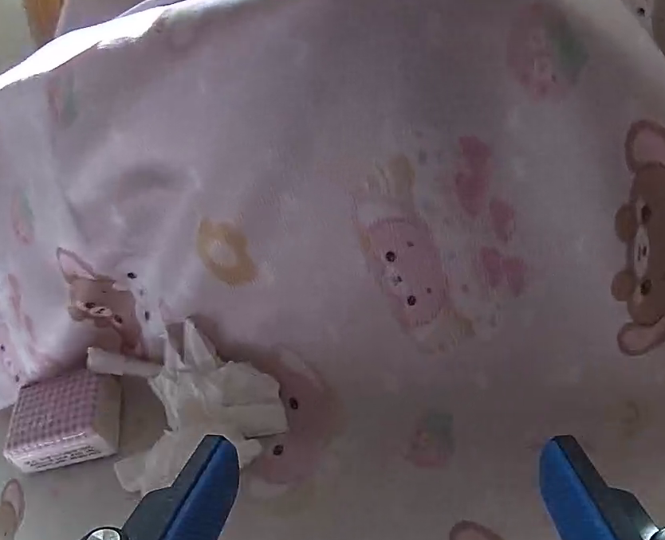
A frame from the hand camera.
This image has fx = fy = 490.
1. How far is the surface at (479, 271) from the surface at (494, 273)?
Roughly 0.6 centimeters in a straight line.
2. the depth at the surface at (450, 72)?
It's 14.6 centimeters away.
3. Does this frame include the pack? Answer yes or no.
yes
